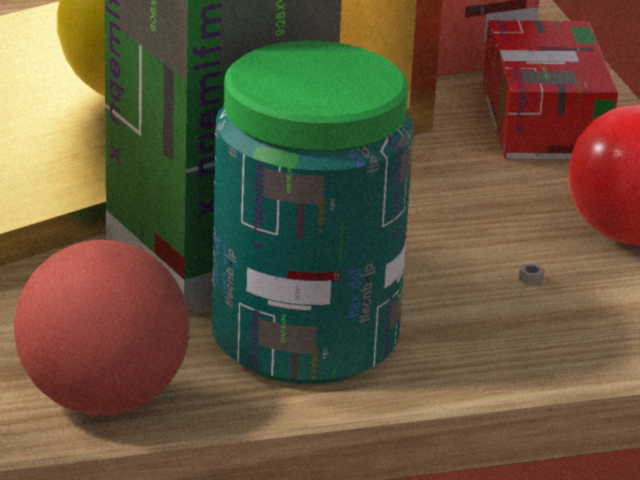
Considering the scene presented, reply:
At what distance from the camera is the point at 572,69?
1078mm

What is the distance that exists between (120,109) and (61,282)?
12.6cm

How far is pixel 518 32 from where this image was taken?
3.650 ft

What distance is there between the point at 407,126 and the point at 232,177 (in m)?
0.07

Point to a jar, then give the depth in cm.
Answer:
(310,210), 85.4 cm

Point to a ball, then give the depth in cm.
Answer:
(101, 327), 83.4 cm

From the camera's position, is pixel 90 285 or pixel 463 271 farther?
pixel 463 271

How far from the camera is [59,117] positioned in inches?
41.66

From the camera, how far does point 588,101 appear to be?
106.1 cm

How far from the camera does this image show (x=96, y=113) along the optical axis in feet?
3.49

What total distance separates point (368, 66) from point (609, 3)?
2222 mm

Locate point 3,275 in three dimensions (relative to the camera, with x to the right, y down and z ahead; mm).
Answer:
(-134, 15, 963)

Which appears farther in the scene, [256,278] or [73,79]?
[73,79]

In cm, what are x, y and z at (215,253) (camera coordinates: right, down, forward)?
(-4.1, 0.5, 89.7)

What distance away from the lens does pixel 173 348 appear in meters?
0.85

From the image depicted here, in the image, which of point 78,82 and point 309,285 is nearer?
point 309,285

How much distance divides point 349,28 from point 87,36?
13.9 cm

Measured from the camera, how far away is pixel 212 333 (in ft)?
3.01

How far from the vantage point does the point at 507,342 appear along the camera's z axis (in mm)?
933
